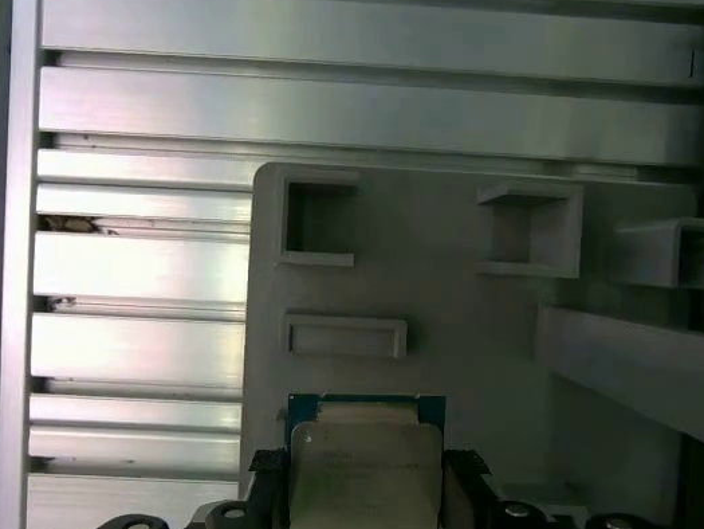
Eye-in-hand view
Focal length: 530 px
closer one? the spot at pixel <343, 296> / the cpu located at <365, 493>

The cpu located at <365, 493>

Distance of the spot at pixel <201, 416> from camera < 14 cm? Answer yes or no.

No

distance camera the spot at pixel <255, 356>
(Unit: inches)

About 9.9 in

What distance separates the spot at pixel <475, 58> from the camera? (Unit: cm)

About 26.1 cm

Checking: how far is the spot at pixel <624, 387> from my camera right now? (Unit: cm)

About 18.9 cm

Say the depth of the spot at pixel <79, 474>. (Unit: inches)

About 10.1 in

